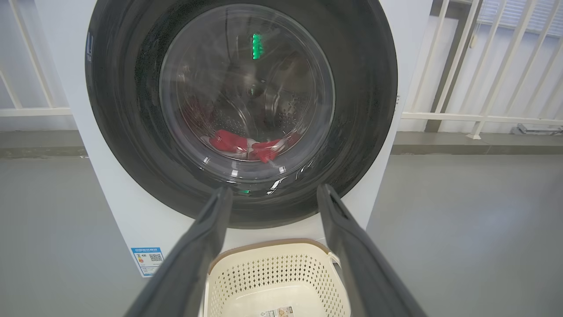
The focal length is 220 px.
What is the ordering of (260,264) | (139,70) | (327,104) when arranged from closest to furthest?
(139,70)
(327,104)
(260,264)

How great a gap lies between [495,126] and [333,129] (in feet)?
5.03

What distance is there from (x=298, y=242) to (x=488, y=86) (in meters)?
1.41

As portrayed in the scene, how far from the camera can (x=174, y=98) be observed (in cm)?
35.7

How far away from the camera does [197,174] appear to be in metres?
0.39

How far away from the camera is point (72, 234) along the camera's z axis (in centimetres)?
62.3

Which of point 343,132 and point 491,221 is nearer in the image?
point 343,132

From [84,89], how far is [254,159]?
30.9cm

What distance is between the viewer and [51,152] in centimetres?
93.1

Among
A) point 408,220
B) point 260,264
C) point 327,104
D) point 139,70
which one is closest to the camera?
point 139,70

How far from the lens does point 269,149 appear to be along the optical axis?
1.514ft

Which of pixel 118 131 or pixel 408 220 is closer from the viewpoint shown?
pixel 118 131

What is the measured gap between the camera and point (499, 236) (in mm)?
688

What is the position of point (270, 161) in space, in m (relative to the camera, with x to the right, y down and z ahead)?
(-0.022, 0.017, 0.458)

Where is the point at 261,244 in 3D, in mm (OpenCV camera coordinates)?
(-44, 205, 486)

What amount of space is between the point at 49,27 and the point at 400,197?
105.7cm

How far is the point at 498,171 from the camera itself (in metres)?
1.08

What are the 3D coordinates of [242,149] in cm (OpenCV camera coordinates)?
(-8.2, -1.1, 46.6)

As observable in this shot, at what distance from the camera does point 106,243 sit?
1.978 feet

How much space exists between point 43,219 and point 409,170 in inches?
58.37

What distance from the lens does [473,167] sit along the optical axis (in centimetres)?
111.4

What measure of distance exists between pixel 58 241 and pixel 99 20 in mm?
697

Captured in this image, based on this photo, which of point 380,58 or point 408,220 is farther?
point 408,220
